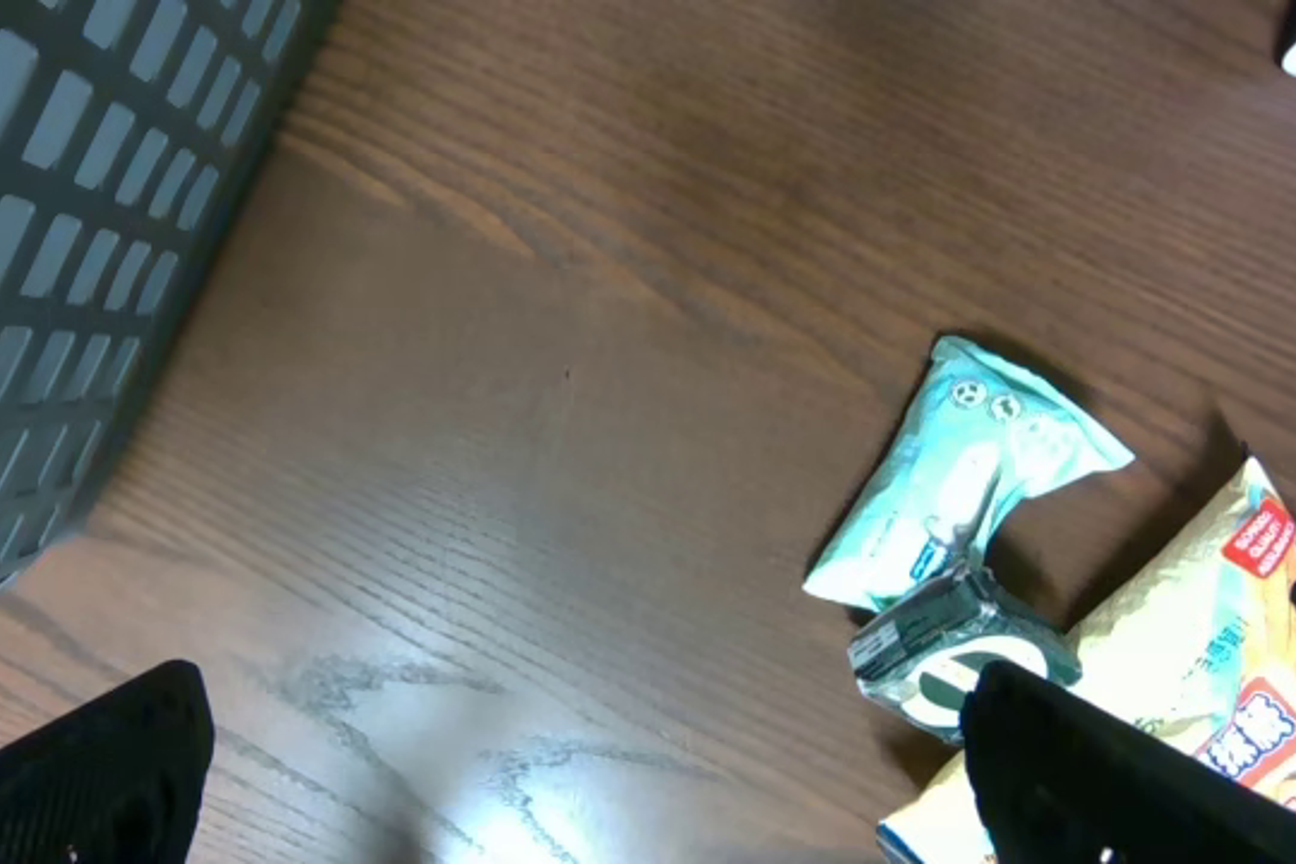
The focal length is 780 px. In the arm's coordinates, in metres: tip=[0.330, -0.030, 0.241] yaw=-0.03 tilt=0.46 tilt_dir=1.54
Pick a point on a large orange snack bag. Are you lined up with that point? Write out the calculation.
Large orange snack bag: at (1206, 646)
Spot straight below the gripper: (576, 514)
Error right in the picture ≈ 0.237 m
Error up in the picture ≈ -0.042 m
Picture right, in the arm's axes = (cos(yaw), sin(yaw)) = (cos(-0.03), sin(-0.03)) = (1.000, -0.030)
Picture up, in the arm's axes = (-sin(yaw), cos(yaw)) = (0.030, 1.000)
Move = error right × picture right + error up × picture up = 0.237 × (1.000, -0.030) + (-0.042) × (0.030, 1.000) = (0.236, -0.049) m
Target = tip + move = (0.330, -0.030) + (0.236, -0.049) = (0.566, -0.079) m
Length of the move = √(0.236² + (-0.049)²) = 0.241 m
Lined up (within 0.02 m)? 0.241 ≥ 0.02, so no
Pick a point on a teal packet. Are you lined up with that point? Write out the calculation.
Teal packet: at (997, 442)
Spot straight below the gripper: (576, 514)
Error right in the picture ≈ 0.168 m
Error up in the picture ≈ 0.034 m
Picture right, in the arm's axes = (cos(yaw), sin(yaw)) = (cos(-0.03), sin(-0.03)) = (1.000, -0.030)
Picture up, in the arm's axes = (-sin(yaw), cos(yaw)) = (0.030, 1.000)
Move = error right × picture right + error up × picture up = 0.168 × (1.000, -0.030) + 0.034 × (0.030, 1.000) = (0.169, 0.029) m
Target = tip + move = (0.330, -0.030) + (0.169, 0.029) = (0.499, -0.001) m
Length of the move = √(0.169² + 0.029²) = 0.171 m
Lined up (within 0.02 m)? 0.171 ≥ 0.02, so no
